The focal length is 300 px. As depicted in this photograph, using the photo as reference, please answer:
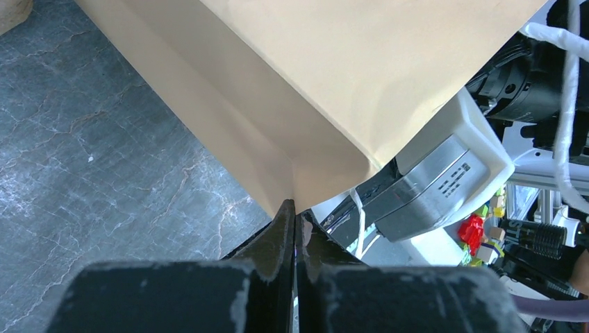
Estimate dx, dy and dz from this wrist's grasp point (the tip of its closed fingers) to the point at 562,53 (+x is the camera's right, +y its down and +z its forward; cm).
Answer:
(13.9, -7.8, 0.6)

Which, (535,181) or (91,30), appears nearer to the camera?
(91,30)

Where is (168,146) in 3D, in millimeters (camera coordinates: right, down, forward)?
(-127, -20, 291)

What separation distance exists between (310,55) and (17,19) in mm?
246

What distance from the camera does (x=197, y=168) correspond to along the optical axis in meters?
0.312

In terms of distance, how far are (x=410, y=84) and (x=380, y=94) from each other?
0.011m

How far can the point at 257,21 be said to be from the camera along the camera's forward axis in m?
0.097

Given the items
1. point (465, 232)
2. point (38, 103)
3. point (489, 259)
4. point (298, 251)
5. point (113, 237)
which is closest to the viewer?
point (298, 251)

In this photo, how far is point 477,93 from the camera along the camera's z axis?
166mm

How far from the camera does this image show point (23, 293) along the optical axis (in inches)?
9.38

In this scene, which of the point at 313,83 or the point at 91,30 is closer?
the point at 313,83

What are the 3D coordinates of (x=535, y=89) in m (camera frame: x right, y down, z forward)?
(0.132, -0.043, 0.166)

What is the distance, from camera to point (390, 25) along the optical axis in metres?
0.102

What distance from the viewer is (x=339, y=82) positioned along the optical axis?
9.7cm

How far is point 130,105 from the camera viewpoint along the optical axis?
267mm

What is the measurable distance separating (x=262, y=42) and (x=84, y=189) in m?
0.240

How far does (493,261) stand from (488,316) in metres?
0.968

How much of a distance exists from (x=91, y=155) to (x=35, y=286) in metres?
0.114

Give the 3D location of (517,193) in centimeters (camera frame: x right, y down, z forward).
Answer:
(68.6, 8.3, 93.7)

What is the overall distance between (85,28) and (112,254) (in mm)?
196

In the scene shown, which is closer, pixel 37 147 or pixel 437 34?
pixel 437 34

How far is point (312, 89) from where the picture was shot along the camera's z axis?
9.6cm

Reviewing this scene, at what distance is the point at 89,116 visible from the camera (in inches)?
9.81

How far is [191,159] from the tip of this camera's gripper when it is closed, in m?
0.193

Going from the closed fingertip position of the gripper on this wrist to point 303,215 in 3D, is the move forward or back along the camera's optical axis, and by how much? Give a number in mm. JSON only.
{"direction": "back", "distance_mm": 30}

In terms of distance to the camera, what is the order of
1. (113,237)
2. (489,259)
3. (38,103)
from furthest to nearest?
(489,259) > (113,237) > (38,103)

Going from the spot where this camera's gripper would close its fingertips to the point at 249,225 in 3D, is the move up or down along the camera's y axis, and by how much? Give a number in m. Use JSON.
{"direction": "down", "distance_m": 0.051}
